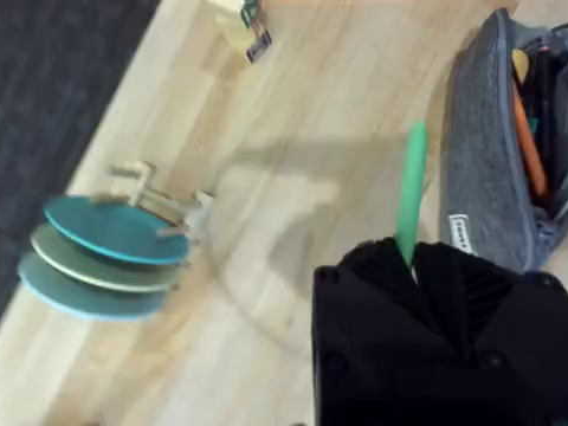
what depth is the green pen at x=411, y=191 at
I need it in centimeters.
19.6 cm
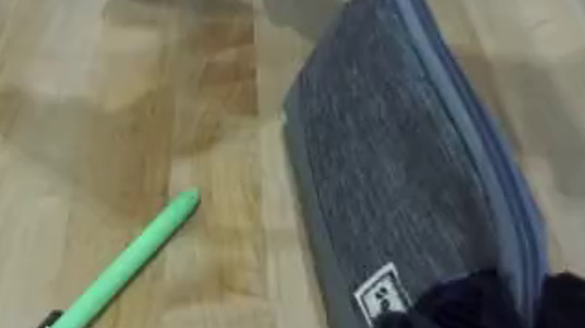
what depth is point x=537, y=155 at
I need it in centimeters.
34.4 cm
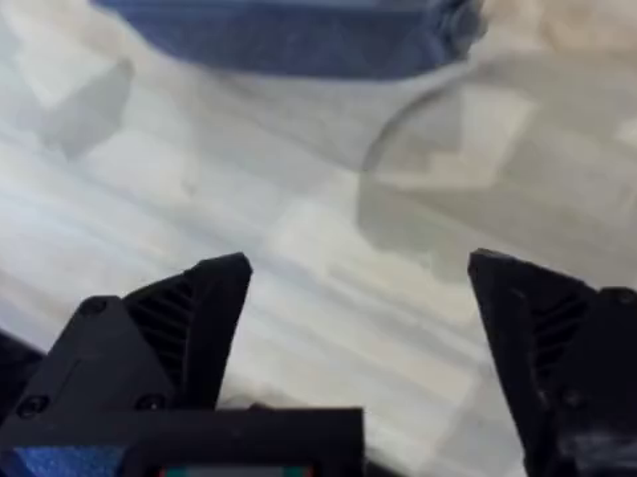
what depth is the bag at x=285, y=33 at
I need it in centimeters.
28.9 cm
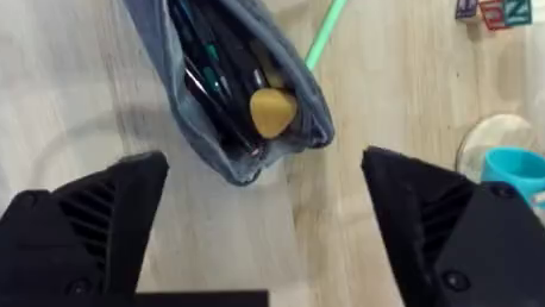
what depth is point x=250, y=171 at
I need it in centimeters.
34.9 cm
